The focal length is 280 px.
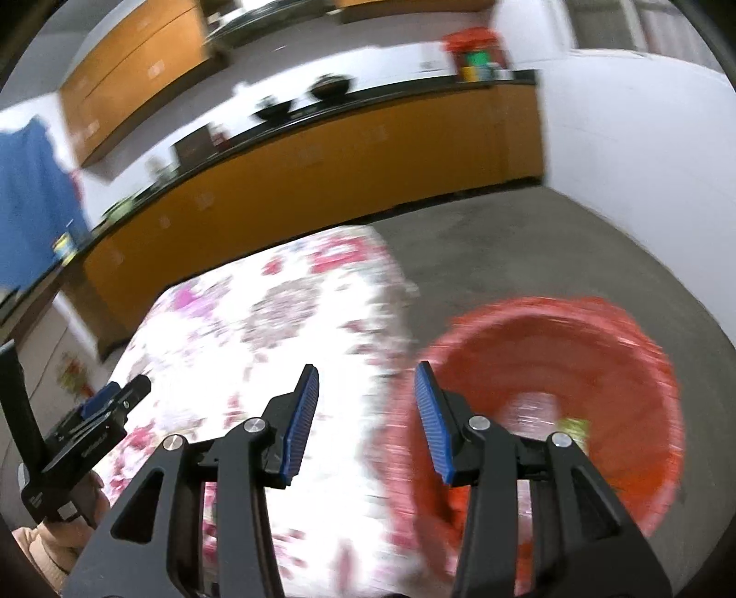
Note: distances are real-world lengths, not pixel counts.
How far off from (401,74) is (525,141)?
1017 millimetres

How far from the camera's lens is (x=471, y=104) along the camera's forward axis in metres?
1.321

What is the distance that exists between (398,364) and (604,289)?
1.062 meters

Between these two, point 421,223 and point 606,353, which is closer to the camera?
point 606,353

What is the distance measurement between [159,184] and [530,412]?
8.586ft

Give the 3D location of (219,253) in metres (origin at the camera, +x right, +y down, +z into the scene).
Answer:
(-1.033, -0.318, 1.771)

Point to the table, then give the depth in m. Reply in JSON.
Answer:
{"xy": [239, 323], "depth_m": 0.396}

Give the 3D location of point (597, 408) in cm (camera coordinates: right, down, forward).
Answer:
(27.8, 13.3, 24.0)

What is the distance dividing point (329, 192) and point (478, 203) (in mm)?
947

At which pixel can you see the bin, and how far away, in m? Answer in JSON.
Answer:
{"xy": [598, 323], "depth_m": 0.224}

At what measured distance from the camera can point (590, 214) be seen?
1.245 m

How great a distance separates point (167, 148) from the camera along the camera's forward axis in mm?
1705

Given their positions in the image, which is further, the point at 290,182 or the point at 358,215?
the point at 358,215

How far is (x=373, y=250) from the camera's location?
19.30 inches

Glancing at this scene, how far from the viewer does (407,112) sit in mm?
1356

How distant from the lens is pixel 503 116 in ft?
4.454

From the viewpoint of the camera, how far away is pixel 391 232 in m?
1.630

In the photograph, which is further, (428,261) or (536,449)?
(428,261)

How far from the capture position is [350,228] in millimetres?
539

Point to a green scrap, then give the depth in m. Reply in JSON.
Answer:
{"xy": [573, 428], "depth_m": 0.269}
